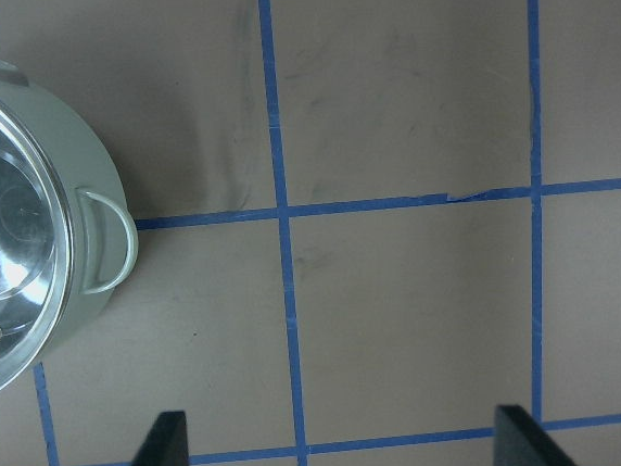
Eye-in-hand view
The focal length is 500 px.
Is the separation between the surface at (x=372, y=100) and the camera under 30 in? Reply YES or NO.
YES
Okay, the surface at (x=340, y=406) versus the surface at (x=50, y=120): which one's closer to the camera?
surface at (x=50, y=120)
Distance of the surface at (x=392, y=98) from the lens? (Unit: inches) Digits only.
17.6
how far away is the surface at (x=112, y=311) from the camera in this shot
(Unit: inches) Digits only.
18.3
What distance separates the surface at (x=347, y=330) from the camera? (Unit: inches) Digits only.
18.9
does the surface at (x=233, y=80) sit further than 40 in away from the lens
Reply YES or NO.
NO
